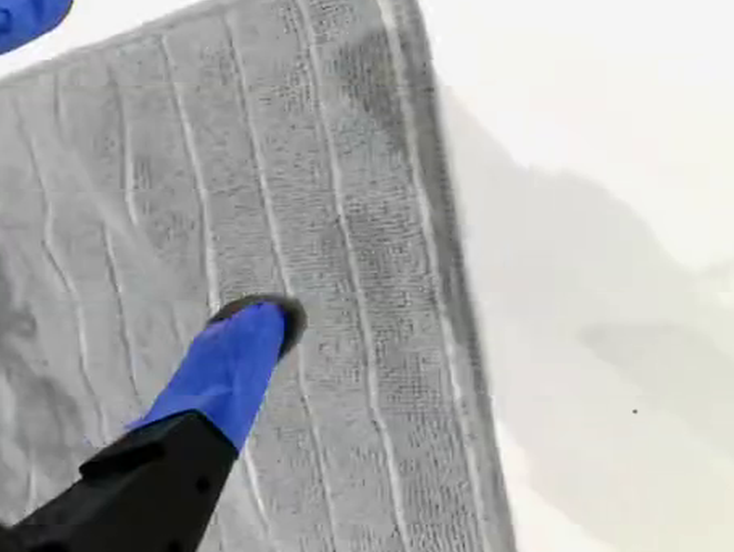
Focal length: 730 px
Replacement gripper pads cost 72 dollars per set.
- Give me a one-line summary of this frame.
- A black gripper finger with a blue tip is over a striped grey towel on a white surface.
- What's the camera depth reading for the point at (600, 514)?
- 18.4cm from the camera.
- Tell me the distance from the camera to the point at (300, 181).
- Estimated at 21.0cm.
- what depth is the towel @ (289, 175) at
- It's 21.2cm away.
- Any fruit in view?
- No, none in view.
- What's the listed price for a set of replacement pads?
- 72 dollars
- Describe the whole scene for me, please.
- A grey cloth with raised lighter stripes lies on a plain white surface, filling the left and middle of the view. A black finger with a blue tip reaches in from the lower left, and another blue tip shows in the top left corner. Soft shadows fall on the white surface to the right.
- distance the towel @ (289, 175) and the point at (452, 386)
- Somewhere around 7.6cm.
